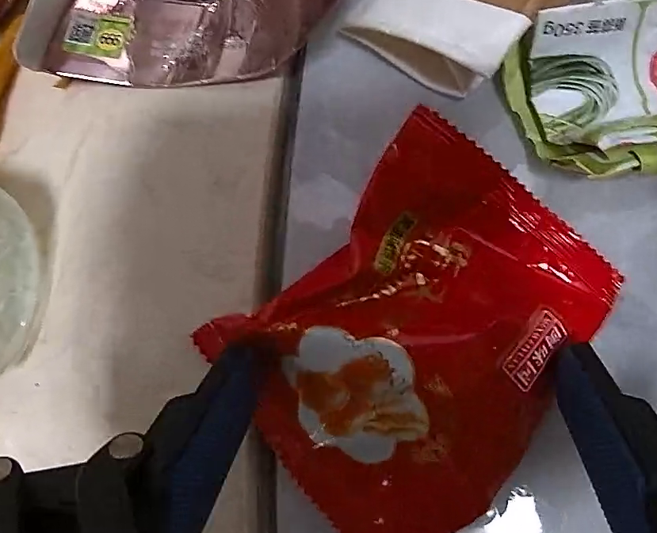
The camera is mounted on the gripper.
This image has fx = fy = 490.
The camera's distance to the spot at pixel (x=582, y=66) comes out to 12.1 cm.
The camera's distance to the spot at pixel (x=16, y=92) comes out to 17.1 cm.
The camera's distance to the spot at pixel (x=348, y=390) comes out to 11.3 cm.
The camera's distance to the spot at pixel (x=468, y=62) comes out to 11.0 cm.
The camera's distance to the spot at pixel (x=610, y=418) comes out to 7.9 cm.
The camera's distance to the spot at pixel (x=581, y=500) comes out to 11.2 cm.
